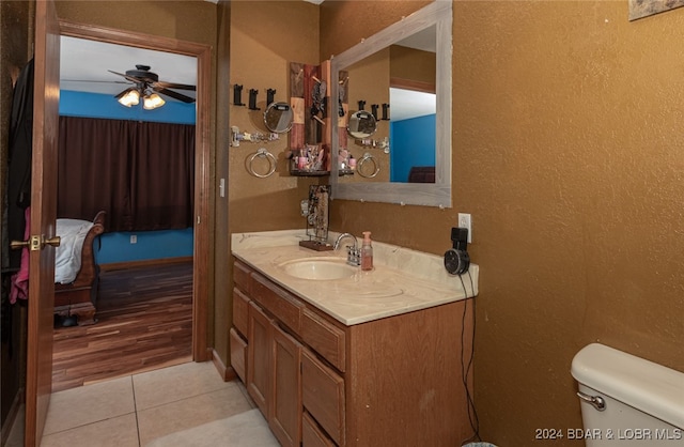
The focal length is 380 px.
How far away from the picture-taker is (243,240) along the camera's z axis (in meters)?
2.43

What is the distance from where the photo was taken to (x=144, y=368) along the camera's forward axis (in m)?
2.62

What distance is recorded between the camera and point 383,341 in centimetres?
127

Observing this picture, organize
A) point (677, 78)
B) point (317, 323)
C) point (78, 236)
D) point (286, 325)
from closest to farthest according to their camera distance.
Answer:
point (677, 78)
point (317, 323)
point (286, 325)
point (78, 236)

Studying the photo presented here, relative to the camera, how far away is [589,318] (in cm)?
117

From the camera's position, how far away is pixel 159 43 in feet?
8.09

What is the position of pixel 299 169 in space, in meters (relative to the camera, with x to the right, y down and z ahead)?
(-0.27, -0.34, 2.42)

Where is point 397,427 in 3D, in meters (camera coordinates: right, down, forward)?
(0.19, 0.69, 1.30)

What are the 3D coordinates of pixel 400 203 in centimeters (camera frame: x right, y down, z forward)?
(29, -10, 190)

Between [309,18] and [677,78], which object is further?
[309,18]

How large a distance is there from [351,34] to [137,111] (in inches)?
180

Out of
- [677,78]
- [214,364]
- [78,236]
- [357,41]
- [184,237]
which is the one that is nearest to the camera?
[677,78]

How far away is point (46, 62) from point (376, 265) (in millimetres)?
1737

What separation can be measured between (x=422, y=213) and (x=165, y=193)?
5.17m

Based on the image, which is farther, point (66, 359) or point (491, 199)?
point (66, 359)

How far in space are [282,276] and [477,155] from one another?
38.2 inches

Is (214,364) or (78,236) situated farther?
(78,236)

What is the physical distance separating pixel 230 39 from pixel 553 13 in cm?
182

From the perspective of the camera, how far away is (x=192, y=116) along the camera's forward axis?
19.8 ft

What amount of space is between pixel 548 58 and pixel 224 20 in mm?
2013

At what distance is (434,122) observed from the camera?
5.51 ft

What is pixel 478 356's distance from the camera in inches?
59.1

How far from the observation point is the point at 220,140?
8.39ft
